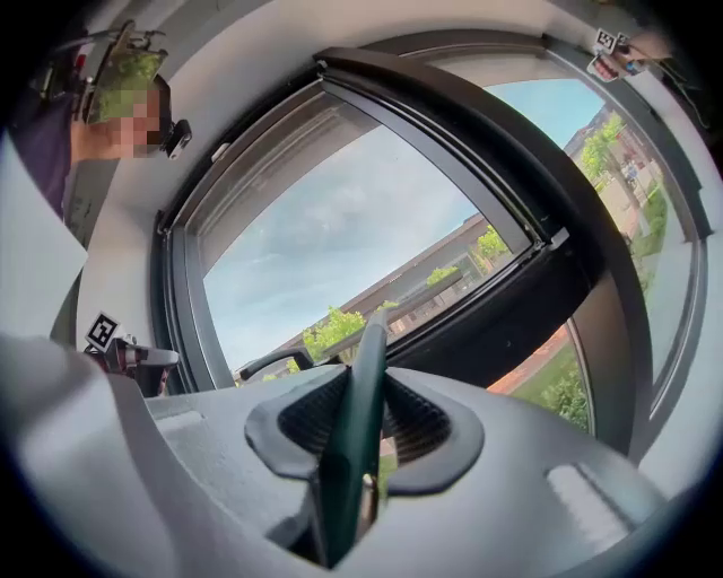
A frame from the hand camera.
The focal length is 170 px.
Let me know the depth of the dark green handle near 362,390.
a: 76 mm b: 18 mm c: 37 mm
a: 76 mm
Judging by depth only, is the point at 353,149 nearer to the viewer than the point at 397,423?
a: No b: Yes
a: No
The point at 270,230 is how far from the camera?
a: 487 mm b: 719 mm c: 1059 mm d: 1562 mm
a: 487 mm
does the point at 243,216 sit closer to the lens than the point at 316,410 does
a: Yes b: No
b: No
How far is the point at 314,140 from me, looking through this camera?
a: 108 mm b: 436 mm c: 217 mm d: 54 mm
b: 436 mm
